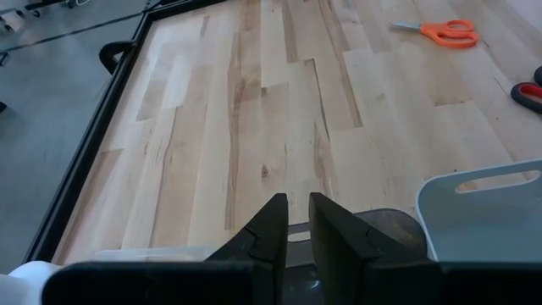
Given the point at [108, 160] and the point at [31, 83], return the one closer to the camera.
the point at [108, 160]
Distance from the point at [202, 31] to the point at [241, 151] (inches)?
13.6 inches
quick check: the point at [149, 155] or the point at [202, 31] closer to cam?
the point at [149, 155]
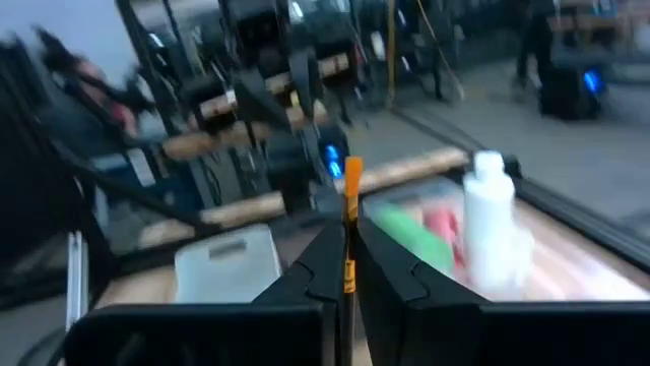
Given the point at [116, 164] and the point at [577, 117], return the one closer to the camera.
the point at [116, 164]
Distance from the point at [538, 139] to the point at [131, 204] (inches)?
122.9 inches
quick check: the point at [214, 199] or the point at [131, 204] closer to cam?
the point at [131, 204]
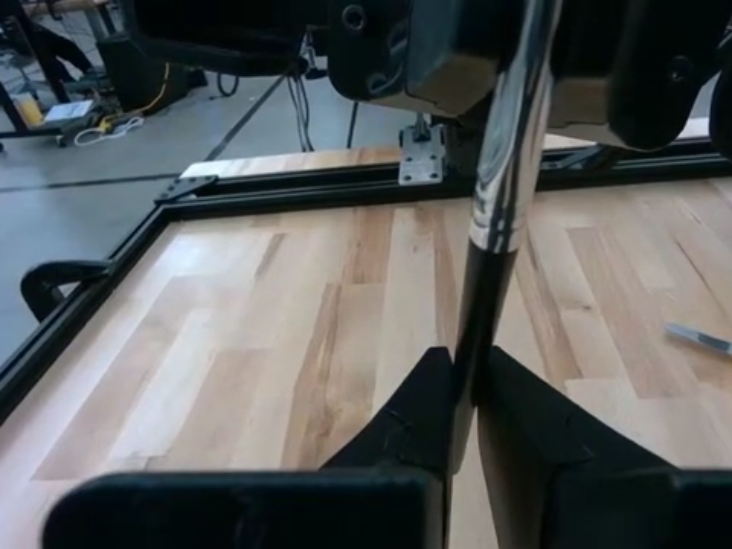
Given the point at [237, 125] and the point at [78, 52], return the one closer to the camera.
the point at [237, 125]
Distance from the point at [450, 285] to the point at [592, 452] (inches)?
14.9 inches
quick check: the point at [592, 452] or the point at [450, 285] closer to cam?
the point at [592, 452]
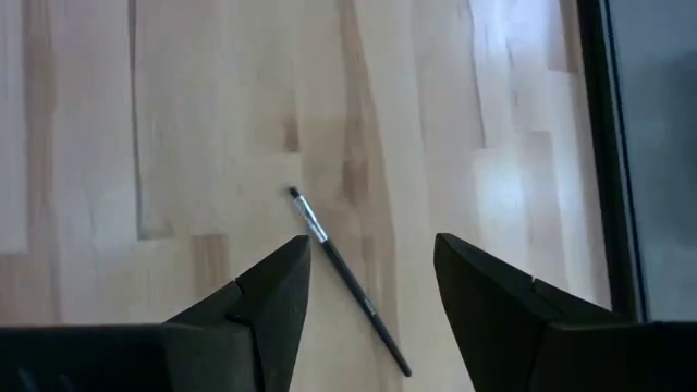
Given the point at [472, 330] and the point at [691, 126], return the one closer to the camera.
the point at [472, 330]
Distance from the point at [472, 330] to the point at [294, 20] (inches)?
8.1 inches
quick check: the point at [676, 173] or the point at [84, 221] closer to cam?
the point at [84, 221]
